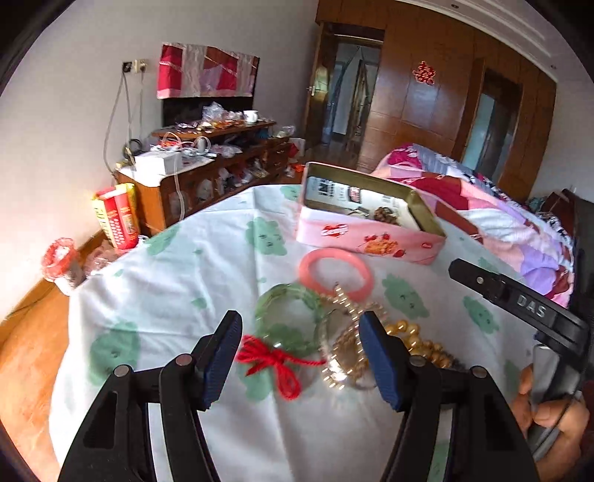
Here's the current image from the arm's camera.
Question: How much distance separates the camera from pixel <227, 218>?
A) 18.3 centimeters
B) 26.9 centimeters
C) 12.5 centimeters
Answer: B) 26.9 centimeters

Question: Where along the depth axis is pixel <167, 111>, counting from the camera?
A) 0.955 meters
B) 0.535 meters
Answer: A) 0.955 meters

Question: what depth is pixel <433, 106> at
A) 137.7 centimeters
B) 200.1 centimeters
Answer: B) 200.1 centimeters

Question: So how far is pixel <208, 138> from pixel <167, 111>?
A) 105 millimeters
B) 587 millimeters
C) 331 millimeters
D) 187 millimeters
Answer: C) 331 millimeters

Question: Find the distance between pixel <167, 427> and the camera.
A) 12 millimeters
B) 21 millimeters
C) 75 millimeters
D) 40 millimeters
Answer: D) 40 millimeters

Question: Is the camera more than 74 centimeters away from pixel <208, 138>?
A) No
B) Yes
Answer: B) Yes

